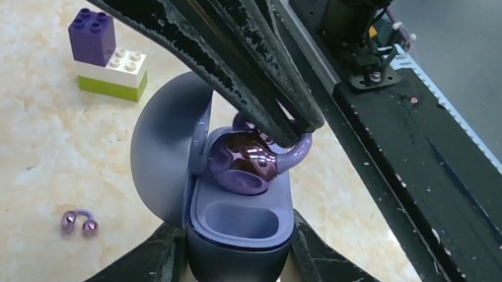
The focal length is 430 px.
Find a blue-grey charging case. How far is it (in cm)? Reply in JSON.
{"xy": [237, 226], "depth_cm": 10.9}
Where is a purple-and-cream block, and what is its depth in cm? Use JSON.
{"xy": [92, 26], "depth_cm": 39.0}
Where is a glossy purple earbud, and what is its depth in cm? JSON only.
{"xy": [246, 165], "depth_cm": 10.6}
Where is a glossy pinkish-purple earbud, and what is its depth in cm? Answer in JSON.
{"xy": [68, 219], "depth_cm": 35.0}
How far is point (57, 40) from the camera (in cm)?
49.0
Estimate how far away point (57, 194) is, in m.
0.37
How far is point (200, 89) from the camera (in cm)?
12.1
